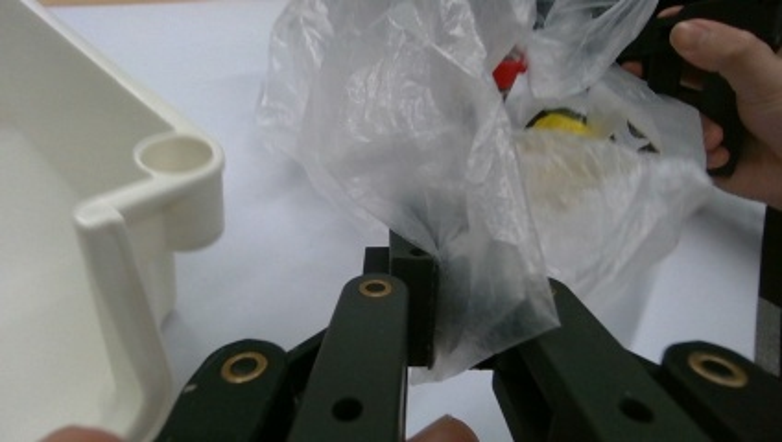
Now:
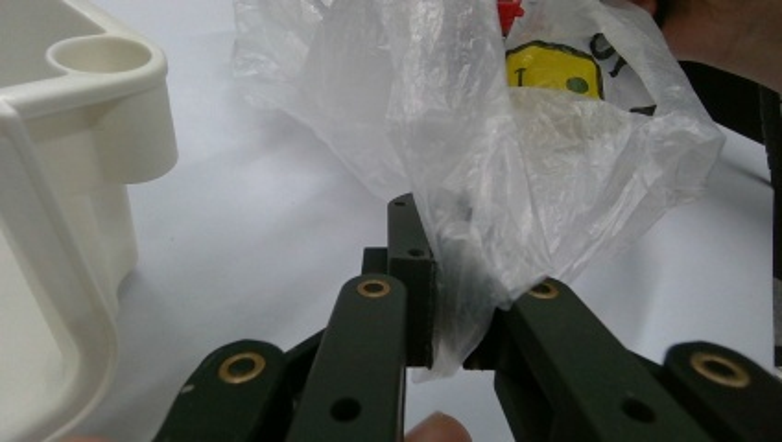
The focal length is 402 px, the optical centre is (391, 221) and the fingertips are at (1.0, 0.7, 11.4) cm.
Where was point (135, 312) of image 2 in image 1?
[173, 348]
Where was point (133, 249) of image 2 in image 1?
[174, 293]
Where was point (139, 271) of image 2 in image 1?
[177, 311]
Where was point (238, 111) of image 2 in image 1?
[260, 153]
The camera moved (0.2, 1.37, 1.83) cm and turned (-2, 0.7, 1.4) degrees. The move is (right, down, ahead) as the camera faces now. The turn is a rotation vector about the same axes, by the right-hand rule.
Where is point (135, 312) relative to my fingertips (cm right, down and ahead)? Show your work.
Match in image 1: (173, 348)
Lens distortion: small
Without the rotation = (173, 348) rotated by (2, -0.7, -1.4) degrees = (172, 339)
Shift in x = 172 - 135 = 37 px
Pixels from centre = 172 - 391 = -219 px
Depth = (focal length * move right - pixels from centre * move ahead) / shift = (402 * 0.2 - (-219) * 1.83) / 37 = (80.4 - (-400.77)) / 37 = 481.17 / 37 = 13.0 cm
Right of the camera = (x - centre x) * depth / focal length = (135 - 391) * 13.0 / 402 = -8.3 cm
Down from the camera = (y - centre y) * depth / focal length = (312 - 221) * 13.0 / 402 = 2.9 cm
Offset = (right, down, depth) - fingertips = (-8.3, 2.9, 13.0) - (1.0, 0.7, 11.4) = (-9.3, 2.2, 1.6) cm
Would the fingertips close on that exact spot? no
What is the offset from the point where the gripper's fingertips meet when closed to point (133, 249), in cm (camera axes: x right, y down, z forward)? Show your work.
Match in image 1: (174, 293)
Lens distortion: small
Without the rotation = (174, 293) rotated by (2, -0.7, -1.4) degrees = (171, 284)
Shift in x = 171 - 133 = 38 px
Pixels from centre = 171 - 391 = -220 px
Depth = (focal length * move right - pixels from centre * move ahead) / shift = (402 * 0.2 - (-220) * 1.83) / 38 = (80.4 - (-402.6)) / 38 = 483 / 38 = 12.7 cm
Right of the camera = (x - centre x) * depth / focal length = (133 - 391) * 12.7 / 402 = -8.2 cm
Down from the camera = (y - centre y) * depth / focal length = (249 - 221) * 12.7 / 402 = 0.9 cm
Offset = (right, down, depth) - fingertips = (-8.2, 0.9, 12.7) - (1.0, 0.7, 11.4) = (-9.2, 0.2, 1.3) cm
Would the fingertips close on that exact spot? no
